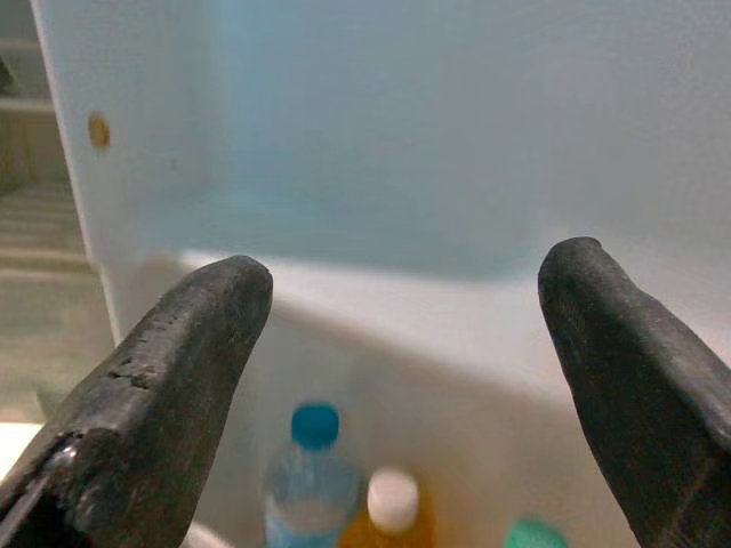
Which is farther away in this picture, point (216,183) or point (618,469)?

Point (216,183) is further away.

Point (278,513): more than 100 millimeters from the lens or not? Write 1 for yes and 0 for no.

1

Where along the depth axis is point (615,344), counting from the camera?

It's about 72 millimeters away.

Could you figure out which of point (202,353) and point (117,209) is farther away?

Point (117,209), it's more distant.

